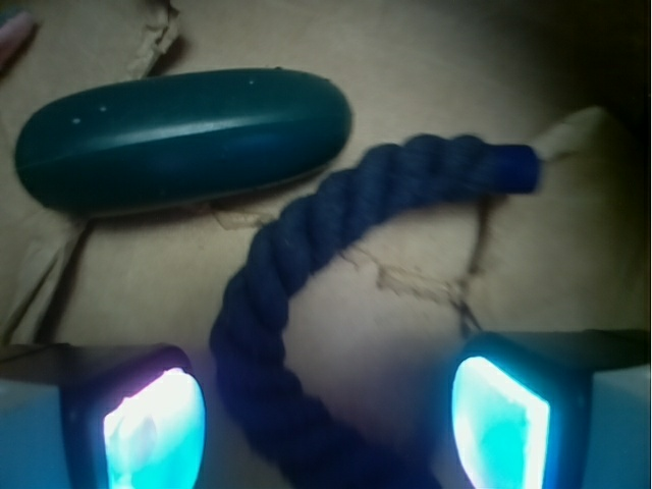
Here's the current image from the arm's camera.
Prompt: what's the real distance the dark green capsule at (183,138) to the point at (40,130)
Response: 2.7 centimeters

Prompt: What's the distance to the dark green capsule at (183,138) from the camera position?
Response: 6.1 centimeters

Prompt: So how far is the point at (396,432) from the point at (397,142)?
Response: 7.7 centimeters

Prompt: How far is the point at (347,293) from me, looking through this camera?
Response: 8.8 centimeters

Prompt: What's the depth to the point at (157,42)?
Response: 7.8 centimeters

